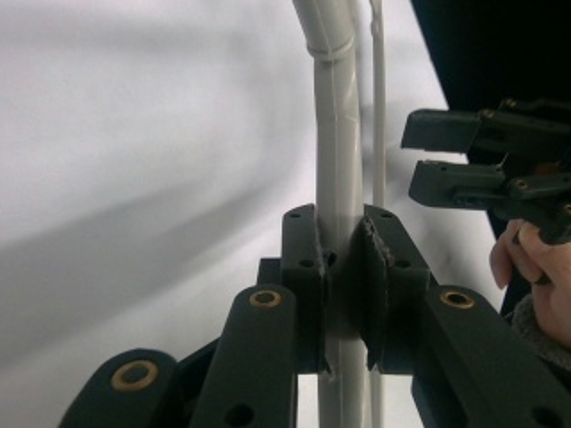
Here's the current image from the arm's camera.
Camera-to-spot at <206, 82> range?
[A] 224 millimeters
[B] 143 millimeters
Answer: B
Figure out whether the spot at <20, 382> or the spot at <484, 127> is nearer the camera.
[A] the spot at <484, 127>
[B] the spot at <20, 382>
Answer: B
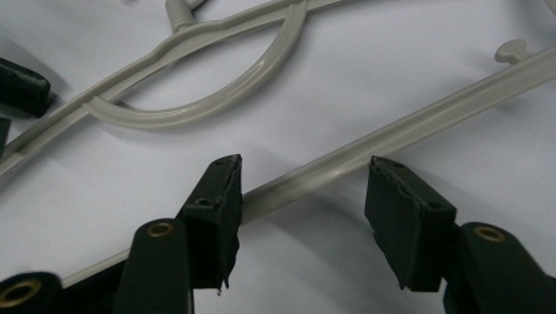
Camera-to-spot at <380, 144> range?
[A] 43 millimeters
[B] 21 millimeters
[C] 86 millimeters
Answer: C
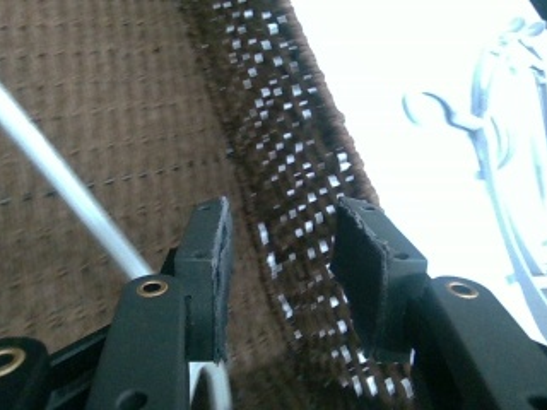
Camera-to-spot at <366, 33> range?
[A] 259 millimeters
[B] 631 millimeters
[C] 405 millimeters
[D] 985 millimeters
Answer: C
